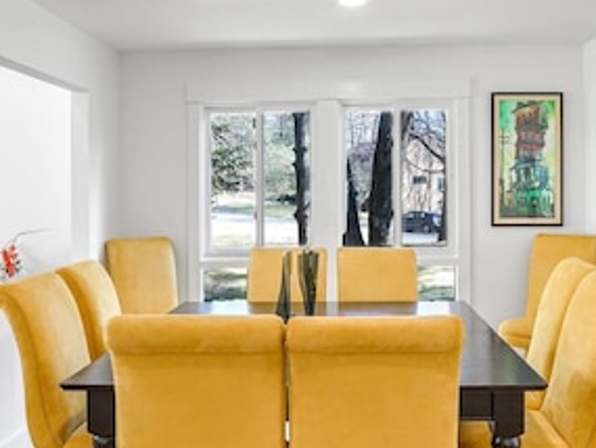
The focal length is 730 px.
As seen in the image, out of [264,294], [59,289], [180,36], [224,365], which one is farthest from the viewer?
[180,36]

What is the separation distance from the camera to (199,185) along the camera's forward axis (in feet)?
17.3

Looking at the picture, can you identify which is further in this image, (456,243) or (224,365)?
(456,243)

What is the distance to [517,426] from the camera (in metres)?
2.10

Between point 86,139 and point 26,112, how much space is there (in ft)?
1.40

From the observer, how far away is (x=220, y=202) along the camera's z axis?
537 centimetres

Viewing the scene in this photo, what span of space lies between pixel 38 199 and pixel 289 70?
6.16ft

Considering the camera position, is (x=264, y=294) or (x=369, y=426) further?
(x=264, y=294)

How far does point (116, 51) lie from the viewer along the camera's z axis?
203 inches

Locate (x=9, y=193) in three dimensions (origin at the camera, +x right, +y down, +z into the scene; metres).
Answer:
(-1.79, -0.19, 4.66)

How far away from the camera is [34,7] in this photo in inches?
150

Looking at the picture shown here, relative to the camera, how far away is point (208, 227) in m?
5.36

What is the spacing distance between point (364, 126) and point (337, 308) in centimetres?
204

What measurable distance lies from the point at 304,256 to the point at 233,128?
256 cm

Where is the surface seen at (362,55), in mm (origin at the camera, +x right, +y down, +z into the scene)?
(462, -1182, 5060)

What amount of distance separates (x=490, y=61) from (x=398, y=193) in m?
1.12

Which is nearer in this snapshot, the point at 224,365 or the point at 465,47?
the point at 224,365

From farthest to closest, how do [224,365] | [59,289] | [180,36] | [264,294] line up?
[180,36]
[264,294]
[59,289]
[224,365]

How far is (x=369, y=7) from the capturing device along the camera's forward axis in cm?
390

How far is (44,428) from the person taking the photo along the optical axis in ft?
8.26

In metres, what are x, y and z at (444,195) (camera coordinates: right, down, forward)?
(1.05, -0.20, 5.14)

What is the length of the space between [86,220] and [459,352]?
10.9ft

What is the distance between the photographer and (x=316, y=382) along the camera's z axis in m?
1.87
